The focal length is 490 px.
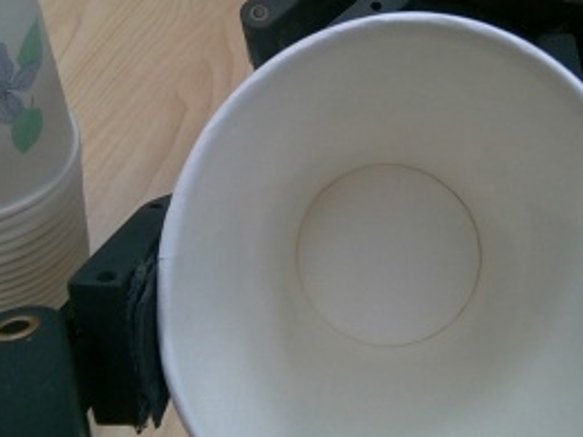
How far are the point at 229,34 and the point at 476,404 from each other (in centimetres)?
39.6

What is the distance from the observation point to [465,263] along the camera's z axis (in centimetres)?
9.6

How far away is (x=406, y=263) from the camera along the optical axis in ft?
0.329

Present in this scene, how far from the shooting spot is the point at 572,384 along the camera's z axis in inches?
2.68

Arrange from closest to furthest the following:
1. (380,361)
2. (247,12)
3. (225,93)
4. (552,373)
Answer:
1. (552,373)
2. (380,361)
3. (247,12)
4. (225,93)

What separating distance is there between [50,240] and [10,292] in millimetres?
26

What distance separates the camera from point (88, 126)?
31.1 centimetres

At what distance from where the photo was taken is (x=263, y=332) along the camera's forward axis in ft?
0.280

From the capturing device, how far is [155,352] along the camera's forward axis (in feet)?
0.234

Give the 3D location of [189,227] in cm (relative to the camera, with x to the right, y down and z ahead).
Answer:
(-1.5, 0.1, 7.1)

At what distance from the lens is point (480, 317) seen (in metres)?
0.090

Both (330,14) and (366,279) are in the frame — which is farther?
(330,14)

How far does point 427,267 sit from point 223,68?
32.3cm

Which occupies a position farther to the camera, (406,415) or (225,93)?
(225,93)

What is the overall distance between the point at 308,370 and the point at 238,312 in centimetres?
1.7

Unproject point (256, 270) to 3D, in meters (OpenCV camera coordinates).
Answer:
(-0.006, 0.009, 0.088)

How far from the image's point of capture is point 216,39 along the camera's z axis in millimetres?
406
